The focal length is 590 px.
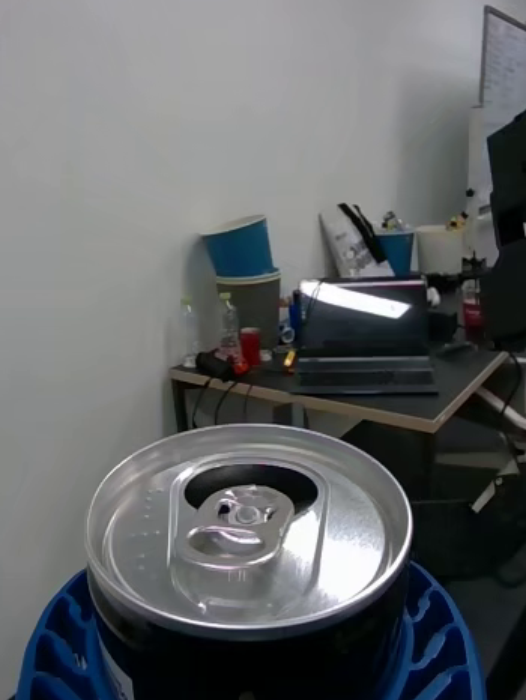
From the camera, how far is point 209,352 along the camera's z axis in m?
1.713

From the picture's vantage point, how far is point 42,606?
143.2 centimetres

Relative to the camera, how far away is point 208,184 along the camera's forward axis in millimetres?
1742

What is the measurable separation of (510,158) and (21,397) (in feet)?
3.927

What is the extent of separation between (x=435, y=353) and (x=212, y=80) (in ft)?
3.304

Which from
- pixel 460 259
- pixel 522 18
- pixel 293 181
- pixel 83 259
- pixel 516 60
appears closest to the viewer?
pixel 83 259

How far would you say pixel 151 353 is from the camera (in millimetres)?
1637

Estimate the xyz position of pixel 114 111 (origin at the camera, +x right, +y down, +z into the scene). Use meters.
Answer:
(-0.361, -0.581, 1.442)

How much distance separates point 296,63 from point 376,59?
61.7cm

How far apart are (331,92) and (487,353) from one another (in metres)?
1.195

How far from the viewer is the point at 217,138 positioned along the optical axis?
175.0 centimetres

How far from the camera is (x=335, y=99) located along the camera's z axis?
2.255 meters

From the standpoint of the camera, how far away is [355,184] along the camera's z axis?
245.1 cm

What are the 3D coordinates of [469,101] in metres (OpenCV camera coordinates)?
(1.166, -1.405, 3.384)

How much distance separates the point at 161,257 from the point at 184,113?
401mm

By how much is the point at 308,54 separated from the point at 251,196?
59.5 cm

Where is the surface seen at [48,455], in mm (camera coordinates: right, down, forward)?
(-515, 256, 1397)

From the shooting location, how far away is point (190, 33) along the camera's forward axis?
1.614 m

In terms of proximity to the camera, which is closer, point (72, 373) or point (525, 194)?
point (525, 194)

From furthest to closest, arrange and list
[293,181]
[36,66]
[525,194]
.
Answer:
[293,181]
[36,66]
[525,194]

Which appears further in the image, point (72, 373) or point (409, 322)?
point (409, 322)

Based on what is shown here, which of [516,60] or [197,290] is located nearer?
[197,290]

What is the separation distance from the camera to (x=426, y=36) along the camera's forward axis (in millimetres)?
2836
